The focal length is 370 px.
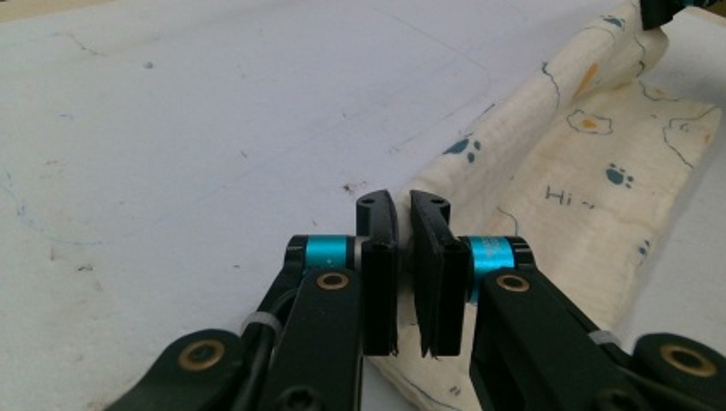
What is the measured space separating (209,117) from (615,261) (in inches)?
8.88

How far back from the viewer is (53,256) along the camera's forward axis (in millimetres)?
146

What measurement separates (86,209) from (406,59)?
0.728ft

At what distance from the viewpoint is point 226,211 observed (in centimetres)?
17.0

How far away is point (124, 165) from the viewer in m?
0.180

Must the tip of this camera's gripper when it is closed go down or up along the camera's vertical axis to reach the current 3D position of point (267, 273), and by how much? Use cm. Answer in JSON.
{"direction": "down", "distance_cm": 2.0}

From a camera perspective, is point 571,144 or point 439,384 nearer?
point 439,384

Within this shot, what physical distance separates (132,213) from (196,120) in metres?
0.067

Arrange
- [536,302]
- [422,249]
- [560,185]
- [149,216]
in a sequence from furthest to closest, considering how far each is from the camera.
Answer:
[560,185], [149,216], [422,249], [536,302]

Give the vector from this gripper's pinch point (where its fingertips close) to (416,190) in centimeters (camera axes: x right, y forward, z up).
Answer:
(0.7, 0.4, 1.2)

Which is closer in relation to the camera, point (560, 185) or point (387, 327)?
point (387, 327)

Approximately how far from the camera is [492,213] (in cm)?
18.3

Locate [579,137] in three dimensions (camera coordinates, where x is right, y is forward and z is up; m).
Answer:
(0.139, 0.237, 0.043)

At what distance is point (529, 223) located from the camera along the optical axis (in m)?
0.189

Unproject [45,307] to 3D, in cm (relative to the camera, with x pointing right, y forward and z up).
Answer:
(-11.5, 13.4, -3.7)

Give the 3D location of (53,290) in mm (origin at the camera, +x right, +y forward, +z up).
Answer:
(-116, 138, -32)

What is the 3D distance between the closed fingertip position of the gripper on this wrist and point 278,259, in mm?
66

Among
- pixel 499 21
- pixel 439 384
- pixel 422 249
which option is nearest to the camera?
pixel 422 249

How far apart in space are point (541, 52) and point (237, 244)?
0.971 ft

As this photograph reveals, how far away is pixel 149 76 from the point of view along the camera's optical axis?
0.226m

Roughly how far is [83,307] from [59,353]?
0.054 ft

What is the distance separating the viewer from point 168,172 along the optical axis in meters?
0.180

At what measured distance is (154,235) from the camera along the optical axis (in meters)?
0.158

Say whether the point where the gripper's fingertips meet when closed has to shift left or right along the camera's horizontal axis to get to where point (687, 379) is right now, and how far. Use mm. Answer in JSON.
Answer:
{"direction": "right", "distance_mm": 34}

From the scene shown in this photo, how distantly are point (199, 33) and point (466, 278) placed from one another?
0.886 feet

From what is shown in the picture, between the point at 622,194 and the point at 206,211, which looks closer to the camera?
the point at 206,211

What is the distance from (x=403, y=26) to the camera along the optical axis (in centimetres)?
30.9
